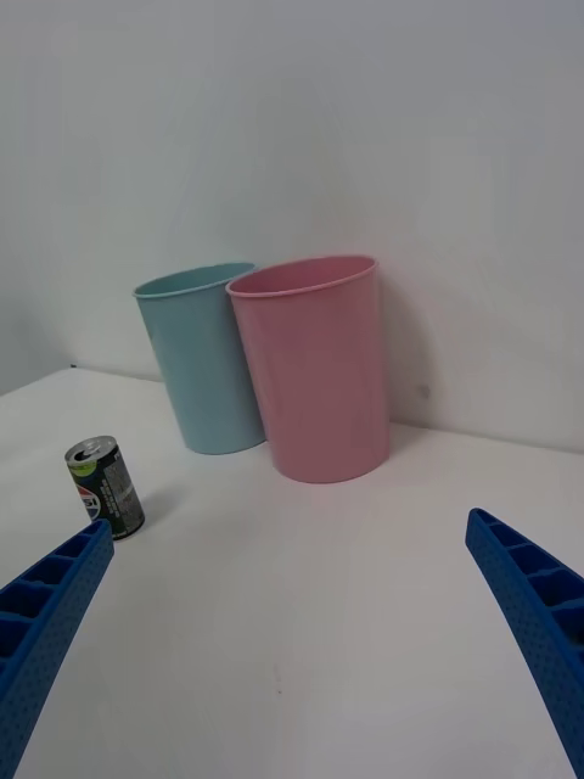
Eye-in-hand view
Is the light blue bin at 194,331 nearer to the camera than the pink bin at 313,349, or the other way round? the pink bin
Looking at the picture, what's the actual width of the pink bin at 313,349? 14.1 centimetres
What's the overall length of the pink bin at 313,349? 26.3 centimetres
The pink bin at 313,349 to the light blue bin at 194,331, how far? 16.6 centimetres
